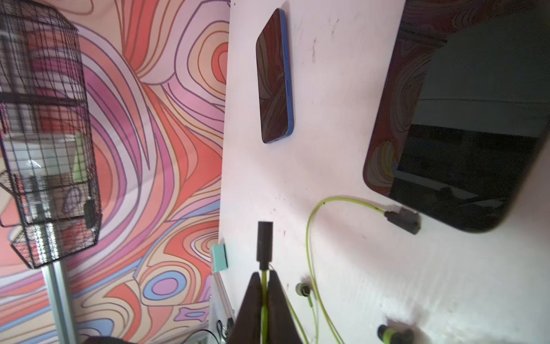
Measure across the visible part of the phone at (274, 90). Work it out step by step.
Real span ≈ 15.4 cm
Endpoints: (270, 17), (278, 139)
Span in pixels = sqrt((278 - 270)^2 + (139 - 17)^2) = 122 px
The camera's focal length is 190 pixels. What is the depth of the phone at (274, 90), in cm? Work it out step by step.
Depth = focal length * real span / span in pixels = 190 * 15.4 / 122 = 24.0 cm
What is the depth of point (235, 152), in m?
0.42
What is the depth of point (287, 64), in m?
0.24
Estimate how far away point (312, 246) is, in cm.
21.3
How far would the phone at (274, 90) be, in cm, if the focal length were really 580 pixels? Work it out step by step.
Depth = focal length * real span / span in pixels = 580 * 15.4 / 122 = 73.2 cm
